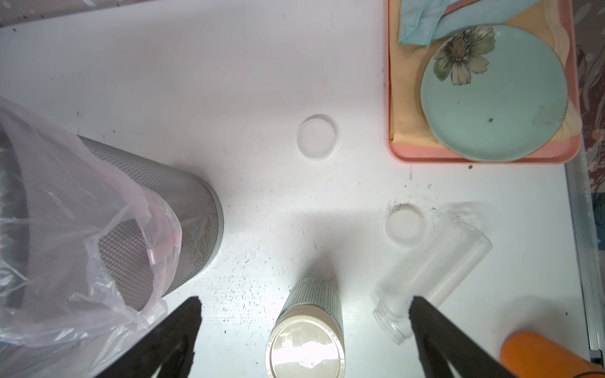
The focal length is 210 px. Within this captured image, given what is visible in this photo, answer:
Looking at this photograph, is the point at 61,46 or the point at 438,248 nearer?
the point at 438,248

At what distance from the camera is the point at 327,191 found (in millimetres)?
360

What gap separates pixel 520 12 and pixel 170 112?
0.612 meters

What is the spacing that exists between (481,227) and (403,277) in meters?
0.138

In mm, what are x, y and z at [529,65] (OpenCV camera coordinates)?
(338, -169, 316)

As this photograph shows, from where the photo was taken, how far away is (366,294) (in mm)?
339

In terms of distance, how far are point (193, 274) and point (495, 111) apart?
519 mm

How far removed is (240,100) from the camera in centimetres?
39.5

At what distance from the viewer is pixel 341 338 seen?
21.2cm

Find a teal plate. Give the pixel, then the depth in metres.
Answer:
[494,98], 0.324 metres

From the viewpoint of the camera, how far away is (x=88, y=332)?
0.127 metres

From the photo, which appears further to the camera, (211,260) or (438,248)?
(211,260)

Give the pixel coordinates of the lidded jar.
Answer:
[308,330]

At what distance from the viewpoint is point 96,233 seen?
140 mm

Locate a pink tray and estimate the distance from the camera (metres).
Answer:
(421, 154), 0.341 metres

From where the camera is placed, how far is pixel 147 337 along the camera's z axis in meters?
0.072

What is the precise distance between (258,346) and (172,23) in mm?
596

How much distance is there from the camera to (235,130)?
1.283 ft

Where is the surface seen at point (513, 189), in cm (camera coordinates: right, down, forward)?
(32.1, 0.4, 32.4)
